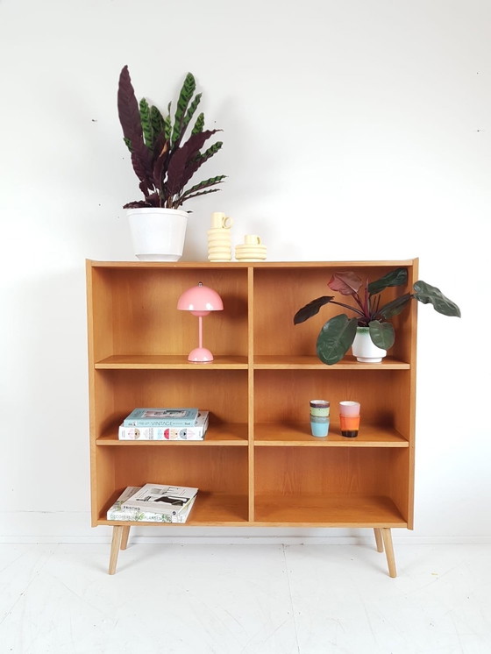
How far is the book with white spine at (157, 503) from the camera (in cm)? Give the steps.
Endpoints: (113, 503), (193, 505)
Physical size: about 33.3 cm
Apparent size = sqrt((193 - 113)^2 + (505 - 503)^2) = 80 px
Focal length: about 480 px
Depth = focal length * physical size / apparent size = 480 * 33.3 / 80 = 199.8 cm
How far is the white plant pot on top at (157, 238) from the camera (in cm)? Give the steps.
Endpoints: (126, 216), (188, 216)
Physical size: about 25.3 cm
Apparent size = 188 - 126 = 62 px
Depth = focal length * physical size / apparent size = 480 * 25.3 / 62 = 195.9 cm
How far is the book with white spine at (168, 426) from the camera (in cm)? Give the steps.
Endpoints: (120, 424), (208, 424)
Physical size: about 36.8 cm
Apparent size = 208 - 120 = 88 px
Depth = focal length * physical size / apparent size = 480 * 36.8 / 88 = 200.7 cm
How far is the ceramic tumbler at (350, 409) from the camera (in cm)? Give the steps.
Endpoints: (339, 408), (360, 408)
Physical size: about 8.8 cm
Apparent size = 360 - 339 = 21 px
Depth = focal length * physical size / apparent size = 480 * 8.8 / 21 = 201.1 cm
